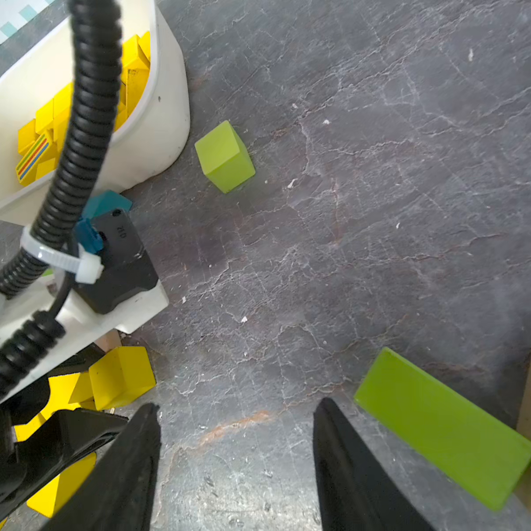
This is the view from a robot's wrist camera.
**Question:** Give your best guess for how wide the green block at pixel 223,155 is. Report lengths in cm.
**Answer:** 3.4

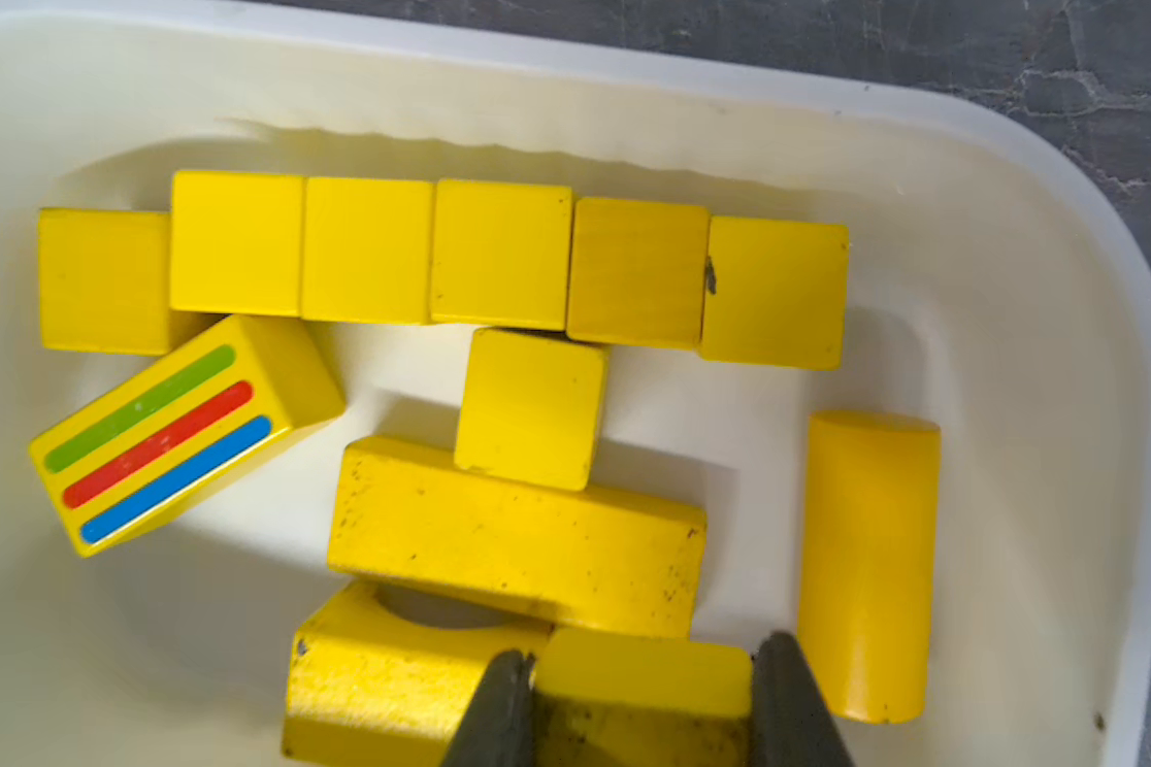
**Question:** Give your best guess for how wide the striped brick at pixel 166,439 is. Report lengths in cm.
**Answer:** 3.0

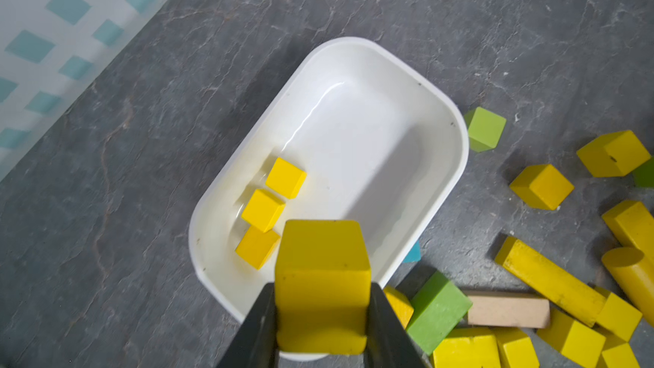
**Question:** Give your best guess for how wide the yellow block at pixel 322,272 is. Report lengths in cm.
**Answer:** 2.9

